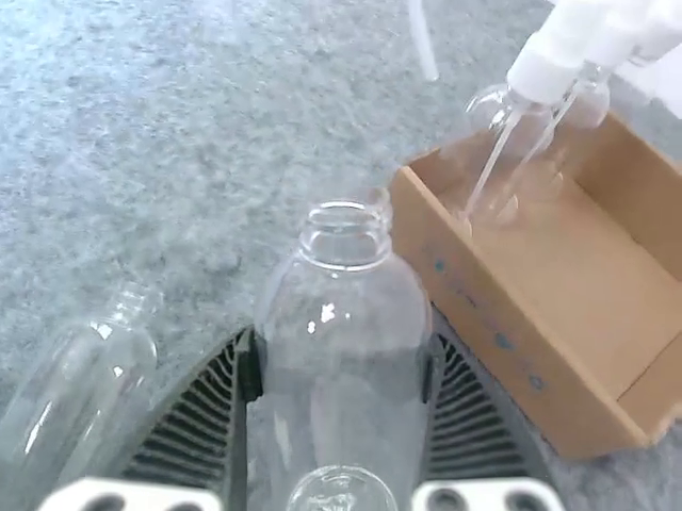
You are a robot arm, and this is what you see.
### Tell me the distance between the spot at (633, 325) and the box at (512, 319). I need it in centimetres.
Roughly 12.9 centimetres.

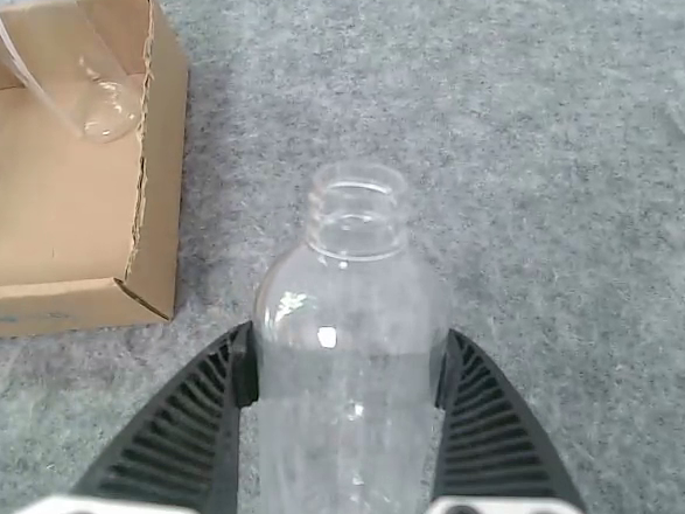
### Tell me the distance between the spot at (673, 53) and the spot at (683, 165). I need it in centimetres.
Roughly 8.2 centimetres.

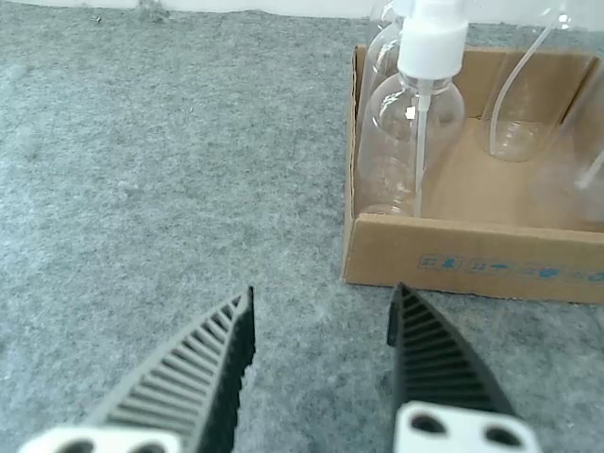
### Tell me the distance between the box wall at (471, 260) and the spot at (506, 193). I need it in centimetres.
Roughly 10.1 centimetres.

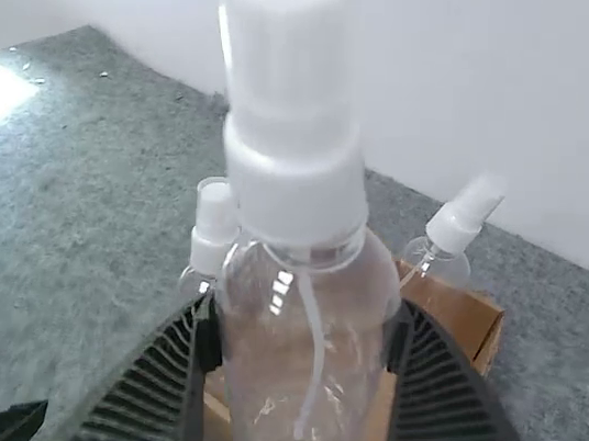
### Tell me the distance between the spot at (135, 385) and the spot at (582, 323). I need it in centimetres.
Roughly 39.3 centimetres.

